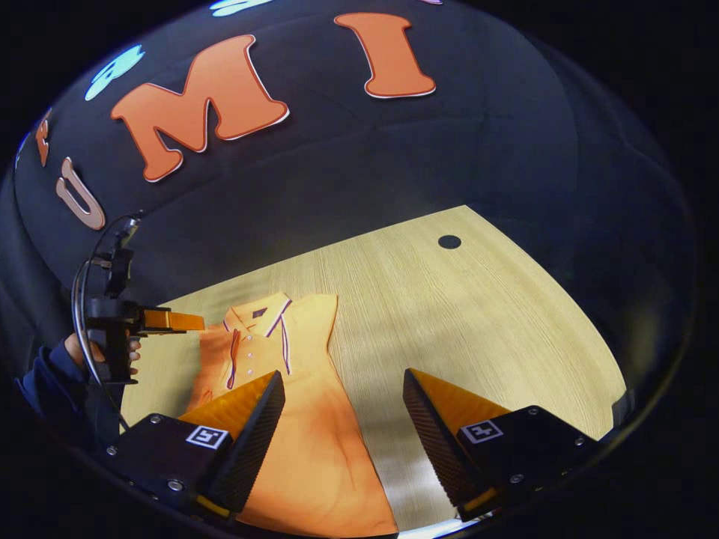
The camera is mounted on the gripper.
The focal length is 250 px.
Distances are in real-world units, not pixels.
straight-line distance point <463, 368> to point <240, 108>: 62.0 cm.
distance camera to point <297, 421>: 28.0 cm.
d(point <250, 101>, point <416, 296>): 52.1 cm.
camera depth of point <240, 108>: 30.3 cm.
